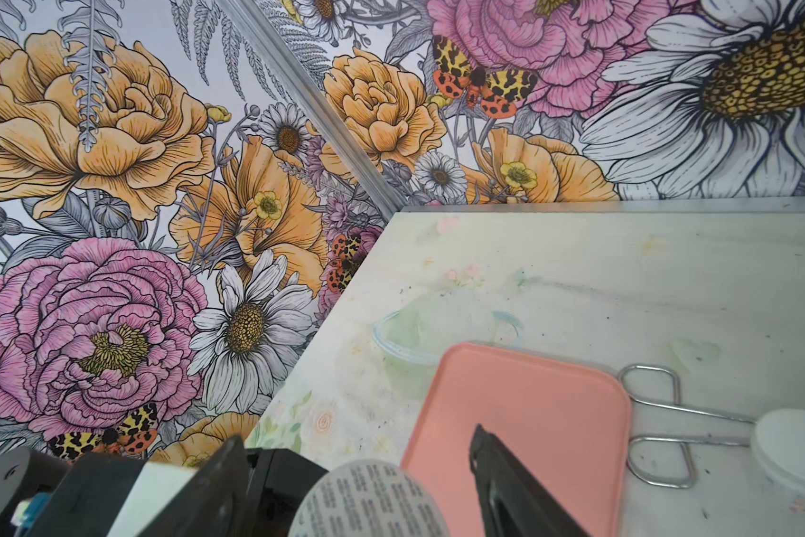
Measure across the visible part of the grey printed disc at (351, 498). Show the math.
Actual size ≈ 4.2 cm
Edges: (304, 498), (433, 498)
Size in the image = 433 − 304 = 129 px
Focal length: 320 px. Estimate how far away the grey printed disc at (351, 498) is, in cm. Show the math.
Depth = focal length × actual size / size in the image = 320 × 4.2 / 129 = 10.4 cm
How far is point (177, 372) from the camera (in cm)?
62.6
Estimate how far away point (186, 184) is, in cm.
59.7
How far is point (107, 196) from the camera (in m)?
0.535
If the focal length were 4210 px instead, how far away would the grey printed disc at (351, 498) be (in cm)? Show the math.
Depth = focal length × actual size / size in the image = 4210 × 4.2 / 129 = 137.1 cm
